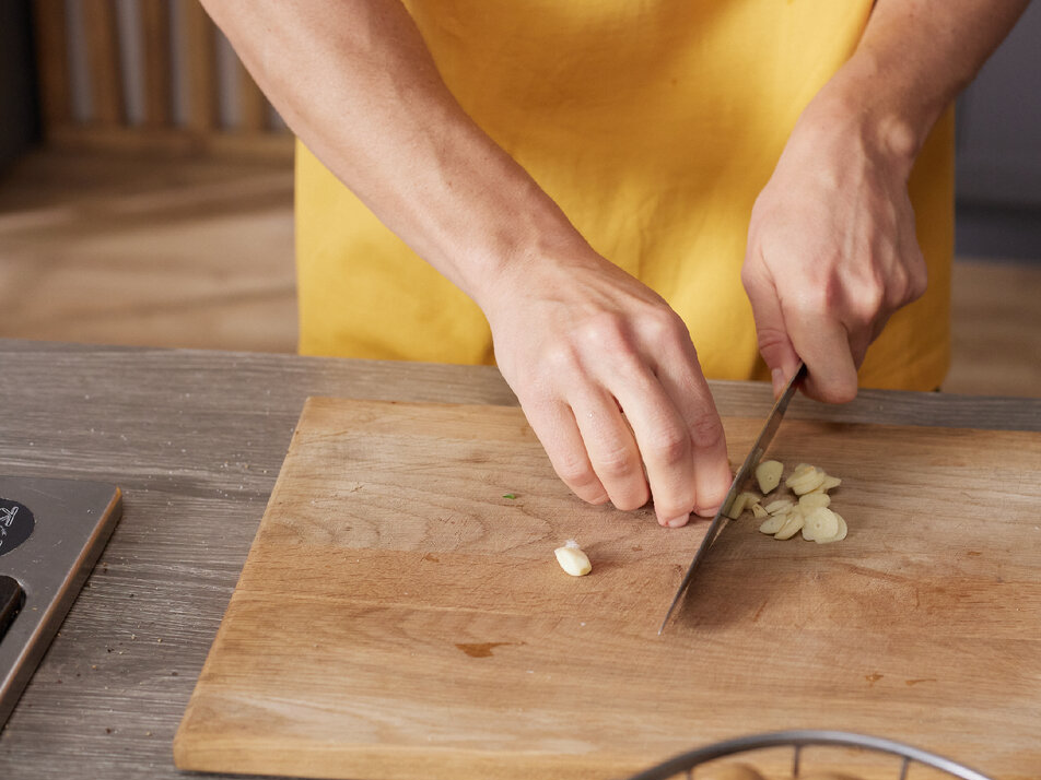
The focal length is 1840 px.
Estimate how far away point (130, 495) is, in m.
1.01
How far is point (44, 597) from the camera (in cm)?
90.5
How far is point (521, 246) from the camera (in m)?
1.02
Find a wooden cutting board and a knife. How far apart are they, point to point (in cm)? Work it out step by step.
Wooden cutting board: at (763, 635), depth: about 91.1 cm
Knife: at (737, 487), depth: about 100.2 cm
Difference in the image plane: about 7.1 cm
Depth difference = 100.2 - 91.1 = 9.1 cm
Distance = sqrt(difference in the image plane^2 + depth difference^2) = sqrt(7.1^2 + 9.1^2) = 11.5 cm
